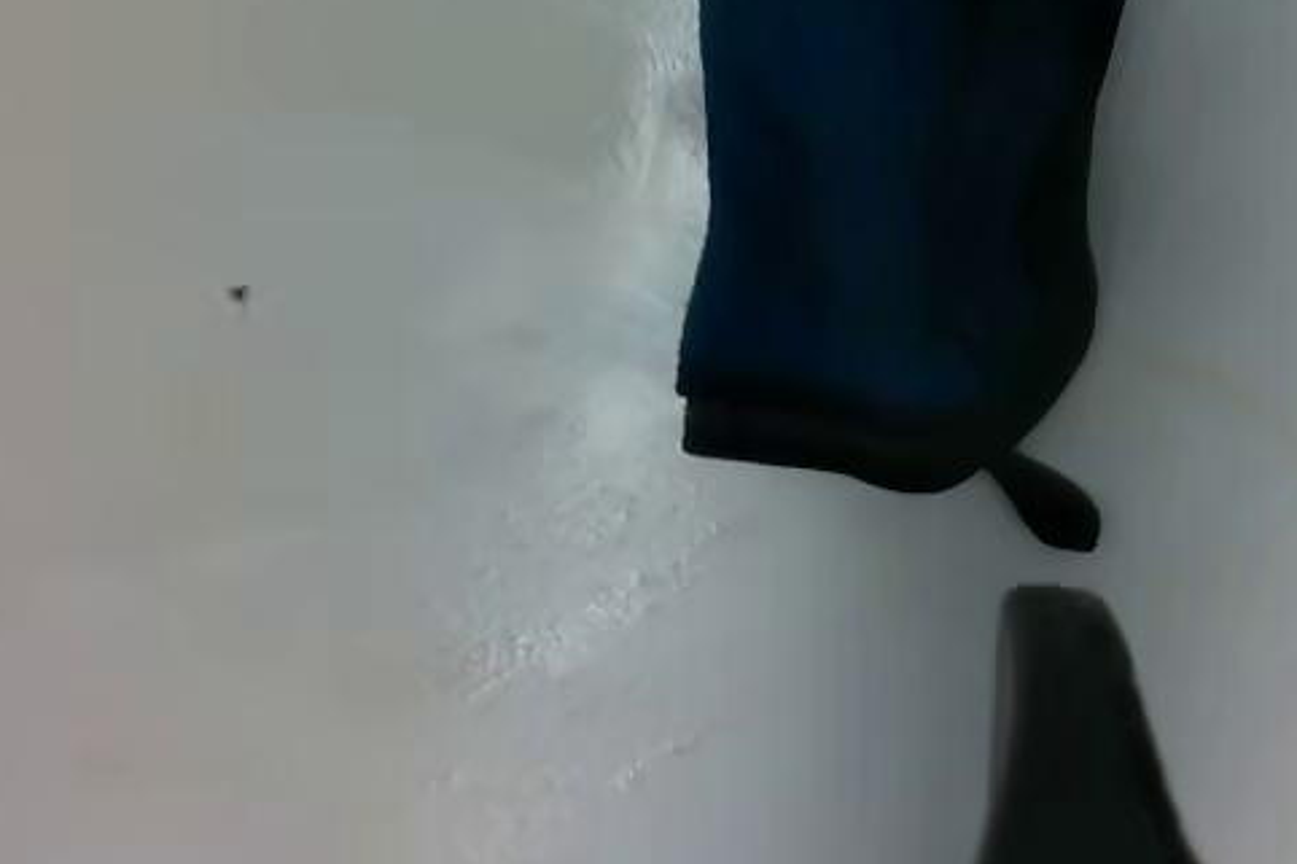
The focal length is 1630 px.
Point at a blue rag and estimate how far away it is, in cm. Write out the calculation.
Location: (900, 208)
Opposite edges: (709, 228), (1091, 250)
Apparent span = sqrt((1091 - 709)^2 + (250 - 228)^2) = 383 px
True span: about 8.9 cm
Distance = focal length * true span / apparent span = 1630 * 8.9 / 383 = 37.9 cm
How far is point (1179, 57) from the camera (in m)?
0.374
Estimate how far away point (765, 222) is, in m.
0.377
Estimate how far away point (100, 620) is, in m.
0.403
